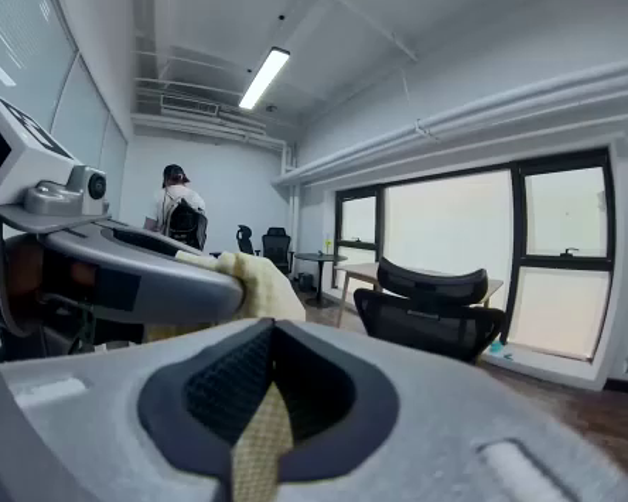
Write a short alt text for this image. Robot gripper view of an office room
depth from camera for the surface at (103, 78)
Give it in metres. 1.11 metres or so.
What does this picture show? A wide-angle view past grey gripper parts into a white-walled office with black chairs, tables, large windows and a person wearing a dark cap and a backpack.
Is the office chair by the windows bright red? No, it's black.
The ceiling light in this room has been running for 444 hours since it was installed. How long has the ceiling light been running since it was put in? 444 hours
Is the surface at (331, 290) nearer to the point the photo was taken from than the person at (174, 188)? Write 1 for yes and 0 for no. 0
